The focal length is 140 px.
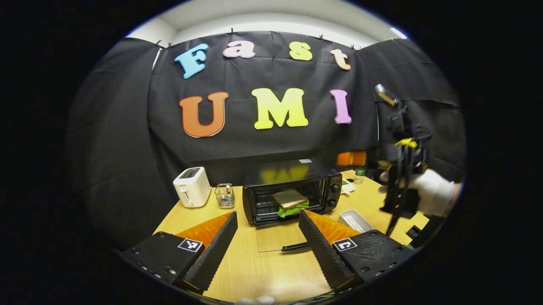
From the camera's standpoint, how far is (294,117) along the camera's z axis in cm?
75.9

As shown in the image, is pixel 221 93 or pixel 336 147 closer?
pixel 221 93

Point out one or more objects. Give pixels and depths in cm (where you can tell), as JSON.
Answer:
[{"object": "small wire basket", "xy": [225, 195]}, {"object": "thin door handle", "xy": [295, 246], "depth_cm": 28.5}, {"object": "white tray", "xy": [354, 220], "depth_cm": 34.9}, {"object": "electric oven", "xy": [292, 190], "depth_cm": 47.3}, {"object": "tabletop", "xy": [263, 271]}, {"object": "toaster", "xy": [191, 192], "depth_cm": 46.7}]

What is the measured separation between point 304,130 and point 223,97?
52.1 centimetres

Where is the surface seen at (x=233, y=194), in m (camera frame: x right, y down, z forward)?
(-0.159, 0.190, 0.557)

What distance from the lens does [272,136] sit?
75.0cm

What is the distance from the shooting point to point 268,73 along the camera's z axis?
69.1 centimetres

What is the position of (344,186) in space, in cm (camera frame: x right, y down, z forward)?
(35.9, 16.5, 56.5)

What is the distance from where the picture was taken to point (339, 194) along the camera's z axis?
1.320 feet

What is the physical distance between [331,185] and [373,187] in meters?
0.386

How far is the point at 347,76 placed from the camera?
0.729 meters

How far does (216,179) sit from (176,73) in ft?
2.751

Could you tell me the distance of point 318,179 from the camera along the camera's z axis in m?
0.373

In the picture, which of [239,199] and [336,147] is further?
[336,147]

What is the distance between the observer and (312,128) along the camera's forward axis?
2.540ft

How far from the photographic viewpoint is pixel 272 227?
39.3 cm

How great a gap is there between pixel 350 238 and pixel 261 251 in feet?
1.094

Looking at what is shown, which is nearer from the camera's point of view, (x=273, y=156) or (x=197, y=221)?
(x=197, y=221)
